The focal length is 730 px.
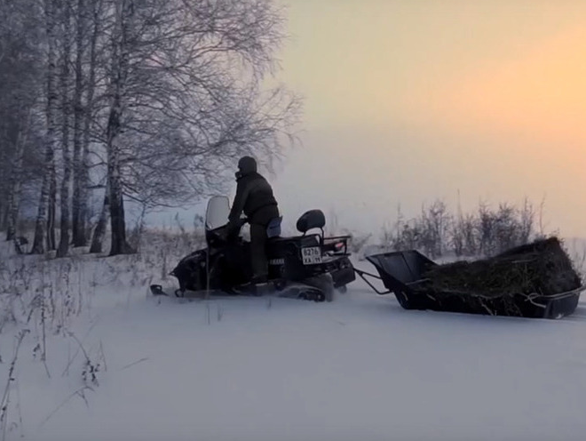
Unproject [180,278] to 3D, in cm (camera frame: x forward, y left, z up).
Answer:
(794, 122, -63)

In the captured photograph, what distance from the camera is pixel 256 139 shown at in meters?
14.3

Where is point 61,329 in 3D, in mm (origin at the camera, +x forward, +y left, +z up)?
(5949, 1884, -886)

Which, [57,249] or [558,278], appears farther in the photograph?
[57,249]

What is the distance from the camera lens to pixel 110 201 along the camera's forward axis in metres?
14.4

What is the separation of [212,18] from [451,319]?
960 centimetres

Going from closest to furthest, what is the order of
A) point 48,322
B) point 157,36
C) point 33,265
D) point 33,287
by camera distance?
point 48,322
point 33,287
point 33,265
point 157,36

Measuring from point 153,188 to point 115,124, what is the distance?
146 cm

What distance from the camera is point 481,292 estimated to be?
6687mm

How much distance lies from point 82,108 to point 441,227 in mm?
7400

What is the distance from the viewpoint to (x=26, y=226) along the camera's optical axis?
61.2 ft

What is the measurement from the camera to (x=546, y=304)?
6.39 metres

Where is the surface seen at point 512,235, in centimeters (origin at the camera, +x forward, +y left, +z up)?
(1131, -343, -23)

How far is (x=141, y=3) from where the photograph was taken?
14.1 meters

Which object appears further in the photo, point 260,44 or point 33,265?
point 260,44

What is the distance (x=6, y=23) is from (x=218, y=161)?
5.39m

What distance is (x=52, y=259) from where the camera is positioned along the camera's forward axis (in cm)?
1351

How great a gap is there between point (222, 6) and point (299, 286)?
8432 mm

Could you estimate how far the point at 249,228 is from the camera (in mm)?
7788

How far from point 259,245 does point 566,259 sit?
3.08 meters

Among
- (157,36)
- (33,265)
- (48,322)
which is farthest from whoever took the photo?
(157,36)

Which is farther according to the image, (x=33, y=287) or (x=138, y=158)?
(x=138, y=158)

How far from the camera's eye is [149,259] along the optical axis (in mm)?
11703
